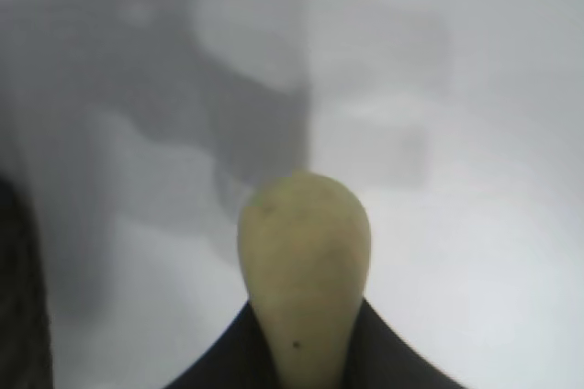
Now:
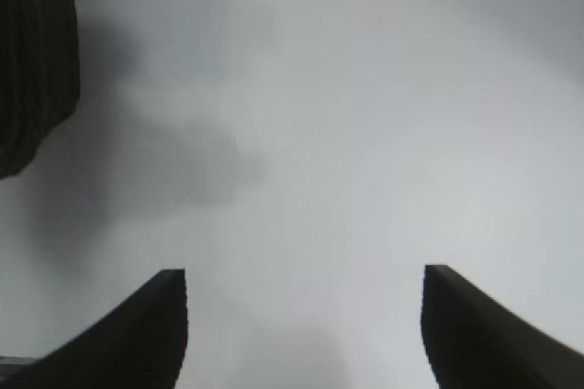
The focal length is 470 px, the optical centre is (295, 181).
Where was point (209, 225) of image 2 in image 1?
out of view
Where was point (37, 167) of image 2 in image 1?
out of view
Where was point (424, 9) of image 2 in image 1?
out of view
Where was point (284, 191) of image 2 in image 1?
out of view
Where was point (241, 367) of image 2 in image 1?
out of view
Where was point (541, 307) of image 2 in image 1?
out of view
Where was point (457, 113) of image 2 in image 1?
out of view
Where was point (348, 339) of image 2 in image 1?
out of view
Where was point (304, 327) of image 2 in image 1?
out of view
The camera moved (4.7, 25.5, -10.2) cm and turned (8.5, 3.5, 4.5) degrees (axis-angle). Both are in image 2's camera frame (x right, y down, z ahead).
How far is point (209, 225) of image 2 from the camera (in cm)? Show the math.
In image 1: out of view, so can't triangulate
Depth ≈ 33.2 cm
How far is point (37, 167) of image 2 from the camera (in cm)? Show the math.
In image 1: out of view, so can't triangulate
Depth ≈ 33.6 cm
